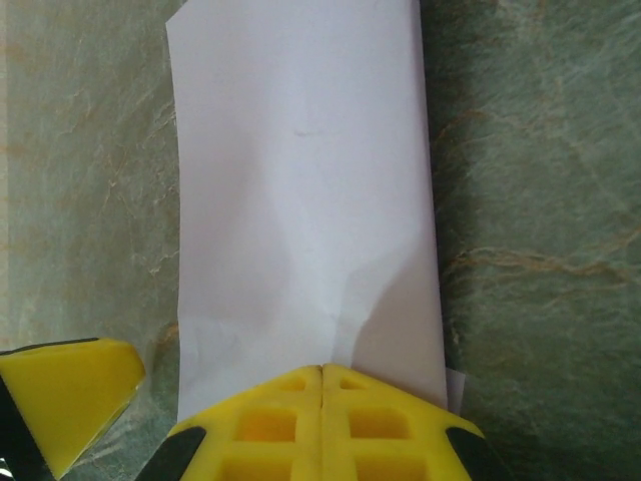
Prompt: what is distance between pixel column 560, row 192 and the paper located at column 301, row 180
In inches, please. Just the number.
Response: 2.4

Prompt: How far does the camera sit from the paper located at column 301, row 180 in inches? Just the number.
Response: 4.0

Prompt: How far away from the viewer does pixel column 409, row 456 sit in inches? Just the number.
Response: 2.3

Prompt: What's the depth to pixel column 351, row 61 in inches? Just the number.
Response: 3.5

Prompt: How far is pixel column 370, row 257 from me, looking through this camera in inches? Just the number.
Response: 3.4

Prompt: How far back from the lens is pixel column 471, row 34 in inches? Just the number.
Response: 2.8

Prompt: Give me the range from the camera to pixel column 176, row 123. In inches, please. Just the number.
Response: 6.3

